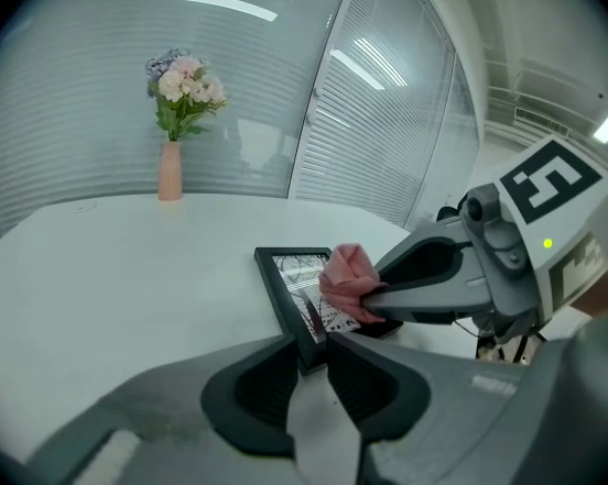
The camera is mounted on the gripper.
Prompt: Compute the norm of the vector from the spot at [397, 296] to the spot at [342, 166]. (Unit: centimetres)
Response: Somewhere around 62.5 cm.

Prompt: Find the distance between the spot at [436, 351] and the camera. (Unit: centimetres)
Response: Close to 13.3 cm.

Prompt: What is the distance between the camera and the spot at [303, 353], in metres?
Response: Roughly 0.114 m from the viewpoint.

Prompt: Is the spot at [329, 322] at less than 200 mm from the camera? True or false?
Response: true

